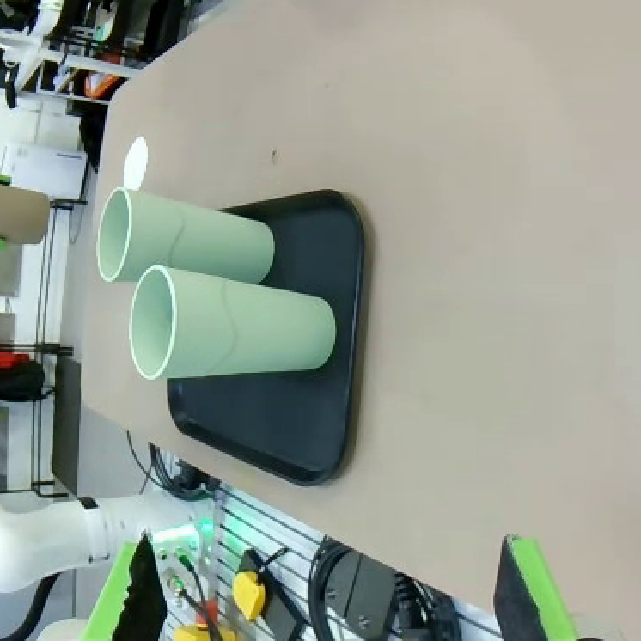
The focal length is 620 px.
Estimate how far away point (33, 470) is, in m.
4.209
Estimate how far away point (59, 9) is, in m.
2.431
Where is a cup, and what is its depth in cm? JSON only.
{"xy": [198, 323], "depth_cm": 44.1}
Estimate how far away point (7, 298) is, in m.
3.871
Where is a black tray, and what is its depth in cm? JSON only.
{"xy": [282, 421], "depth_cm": 59.9}
